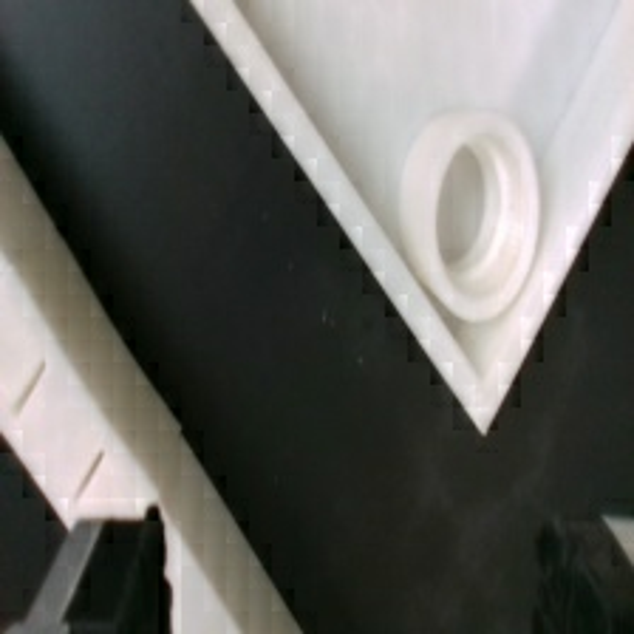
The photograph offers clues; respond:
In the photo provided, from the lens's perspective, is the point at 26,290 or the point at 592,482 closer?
the point at 26,290

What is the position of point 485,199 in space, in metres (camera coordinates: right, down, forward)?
(0.052, -0.020, 0.143)

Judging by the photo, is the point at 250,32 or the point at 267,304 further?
the point at 267,304

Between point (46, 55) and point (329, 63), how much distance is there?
3.31 inches

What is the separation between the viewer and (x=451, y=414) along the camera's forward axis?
156 mm

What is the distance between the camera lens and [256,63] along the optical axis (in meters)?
0.11

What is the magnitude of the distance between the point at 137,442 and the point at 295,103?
0.07m

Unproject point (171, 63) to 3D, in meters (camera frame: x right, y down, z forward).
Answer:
(-0.046, -0.042, 0.136)

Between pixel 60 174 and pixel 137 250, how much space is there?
0.03 metres

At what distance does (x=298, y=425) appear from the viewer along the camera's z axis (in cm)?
15.2

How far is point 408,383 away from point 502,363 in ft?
0.12

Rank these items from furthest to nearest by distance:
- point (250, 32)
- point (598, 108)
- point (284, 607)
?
point (284, 607) → point (598, 108) → point (250, 32)

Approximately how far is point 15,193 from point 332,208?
91 millimetres

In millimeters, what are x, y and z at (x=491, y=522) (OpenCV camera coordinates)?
(61, 43, 162)

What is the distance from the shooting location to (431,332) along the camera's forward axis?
0.12 m

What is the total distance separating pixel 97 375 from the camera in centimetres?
12.4

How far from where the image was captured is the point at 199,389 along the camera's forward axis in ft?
0.49

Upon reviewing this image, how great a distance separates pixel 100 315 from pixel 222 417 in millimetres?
42

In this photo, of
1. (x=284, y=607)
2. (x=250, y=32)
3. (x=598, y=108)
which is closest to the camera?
(x=250, y=32)

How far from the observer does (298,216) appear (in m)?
0.14

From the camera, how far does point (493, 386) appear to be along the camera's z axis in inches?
4.92

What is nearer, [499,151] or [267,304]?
[499,151]

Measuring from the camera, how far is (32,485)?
0.15 metres
